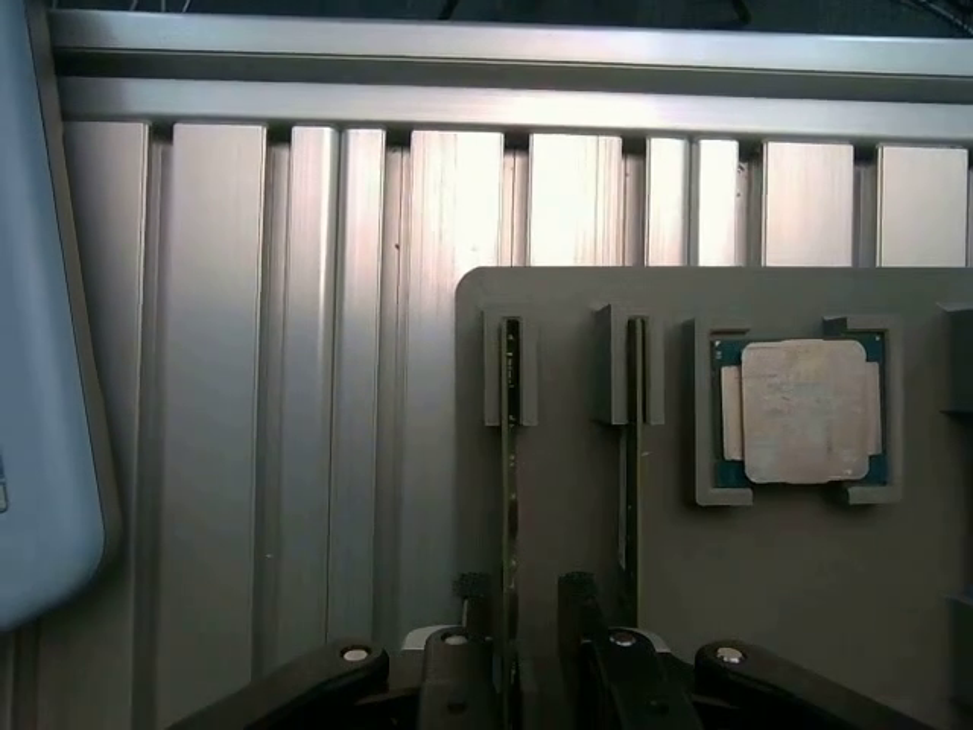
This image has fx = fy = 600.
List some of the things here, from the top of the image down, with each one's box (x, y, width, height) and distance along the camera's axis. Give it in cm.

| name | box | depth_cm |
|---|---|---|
| light blue plastic case | [0, 0, 120, 631] | 16.3 |
| gray plastic tray | [456, 268, 517, 459] | 19.3 |

